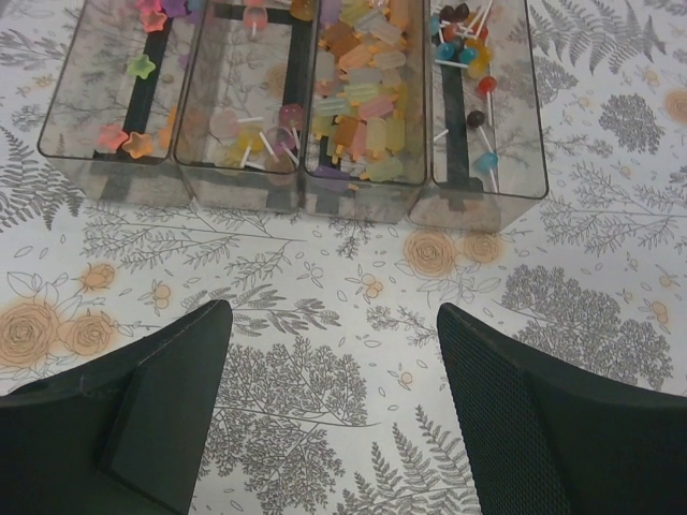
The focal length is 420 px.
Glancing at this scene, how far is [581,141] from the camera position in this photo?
0.355 meters

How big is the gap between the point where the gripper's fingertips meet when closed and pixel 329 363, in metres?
0.140

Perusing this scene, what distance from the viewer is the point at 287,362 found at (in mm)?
278

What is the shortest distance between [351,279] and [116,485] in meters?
0.232

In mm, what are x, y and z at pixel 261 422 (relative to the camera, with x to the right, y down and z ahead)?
(-47, 102, 265)

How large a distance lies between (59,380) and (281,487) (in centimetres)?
21.0

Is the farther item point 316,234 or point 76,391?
point 316,234

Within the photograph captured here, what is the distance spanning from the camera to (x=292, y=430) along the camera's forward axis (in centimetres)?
26.5

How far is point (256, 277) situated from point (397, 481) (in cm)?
16.1

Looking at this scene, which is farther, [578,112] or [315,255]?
[578,112]

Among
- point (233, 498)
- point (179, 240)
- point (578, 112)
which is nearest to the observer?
point (233, 498)

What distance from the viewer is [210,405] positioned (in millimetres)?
129

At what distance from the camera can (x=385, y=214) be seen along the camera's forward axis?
0.983ft

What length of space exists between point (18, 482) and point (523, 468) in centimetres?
8.4

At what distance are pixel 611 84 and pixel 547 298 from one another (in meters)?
0.223

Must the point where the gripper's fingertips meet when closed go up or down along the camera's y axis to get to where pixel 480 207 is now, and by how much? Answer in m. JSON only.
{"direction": "up", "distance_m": 0.054}

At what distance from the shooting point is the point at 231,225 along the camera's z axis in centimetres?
30.5

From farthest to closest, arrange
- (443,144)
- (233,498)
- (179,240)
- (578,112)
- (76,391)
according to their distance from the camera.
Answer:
(578,112) → (443,144) → (179,240) → (233,498) → (76,391)

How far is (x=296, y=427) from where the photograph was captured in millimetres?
266

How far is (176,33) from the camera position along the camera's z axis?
35.4 cm

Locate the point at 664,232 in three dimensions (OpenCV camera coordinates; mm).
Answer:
(265, -23, 334)

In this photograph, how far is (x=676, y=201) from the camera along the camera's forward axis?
1.130ft

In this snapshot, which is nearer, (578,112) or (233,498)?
(233,498)

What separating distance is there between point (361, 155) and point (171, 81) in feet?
0.547

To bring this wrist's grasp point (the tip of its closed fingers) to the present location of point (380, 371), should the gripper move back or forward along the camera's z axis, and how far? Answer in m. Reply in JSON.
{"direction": "forward", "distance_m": 0.132}

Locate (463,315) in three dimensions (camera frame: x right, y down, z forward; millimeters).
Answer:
(39, 16, 127)

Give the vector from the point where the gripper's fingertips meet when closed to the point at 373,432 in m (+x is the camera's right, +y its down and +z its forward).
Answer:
(0.026, 0.092, 0.119)
